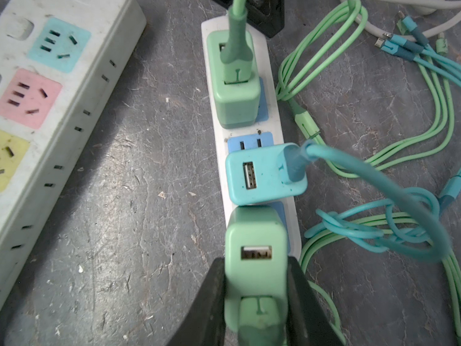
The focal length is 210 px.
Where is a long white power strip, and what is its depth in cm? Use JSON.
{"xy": [47, 64], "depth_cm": 14.7}
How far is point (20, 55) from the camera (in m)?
0.15
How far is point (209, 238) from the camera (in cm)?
16.6
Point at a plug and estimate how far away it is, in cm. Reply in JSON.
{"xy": [258, 184], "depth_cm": 9.8}
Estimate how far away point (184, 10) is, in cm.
19.6
